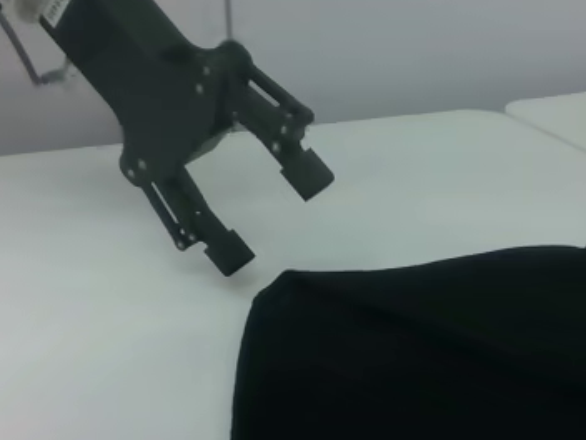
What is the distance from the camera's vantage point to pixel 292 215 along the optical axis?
1.945 ft

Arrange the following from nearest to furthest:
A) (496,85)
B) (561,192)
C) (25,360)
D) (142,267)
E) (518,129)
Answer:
(25,360) → (142,267) → (561,192) → (518,129) → (496,85)

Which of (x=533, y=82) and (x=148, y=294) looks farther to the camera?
(x=533, y=82)

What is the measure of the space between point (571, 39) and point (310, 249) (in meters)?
0.435

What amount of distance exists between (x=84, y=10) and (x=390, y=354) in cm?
20.3

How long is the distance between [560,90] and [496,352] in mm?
513

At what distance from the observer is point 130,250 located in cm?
54.4

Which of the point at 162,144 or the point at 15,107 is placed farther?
the point at 15,107

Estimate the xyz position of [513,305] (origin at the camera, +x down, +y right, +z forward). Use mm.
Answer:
(40, 103, 465)

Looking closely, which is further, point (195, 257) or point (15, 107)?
point (15, 107)

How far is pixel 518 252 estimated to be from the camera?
1.707 feet

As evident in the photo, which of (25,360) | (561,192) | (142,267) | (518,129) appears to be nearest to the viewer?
(25,360)

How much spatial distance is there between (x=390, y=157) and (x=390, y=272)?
20.8 cm

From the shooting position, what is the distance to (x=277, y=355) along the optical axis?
42.3 cm

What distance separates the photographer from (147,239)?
1.843 ft

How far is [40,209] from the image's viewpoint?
0.605m

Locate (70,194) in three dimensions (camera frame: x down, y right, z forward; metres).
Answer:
(-0.016, -0.137, 0.630)

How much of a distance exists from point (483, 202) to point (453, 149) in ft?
0.347

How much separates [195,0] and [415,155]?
215mm

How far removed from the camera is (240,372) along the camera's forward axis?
41.1 centimetres

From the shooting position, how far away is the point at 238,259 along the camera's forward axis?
0.492m

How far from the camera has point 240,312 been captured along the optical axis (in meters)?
0.475

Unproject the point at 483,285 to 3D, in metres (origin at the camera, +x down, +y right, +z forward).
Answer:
(0.032, 0.092, 0.482)
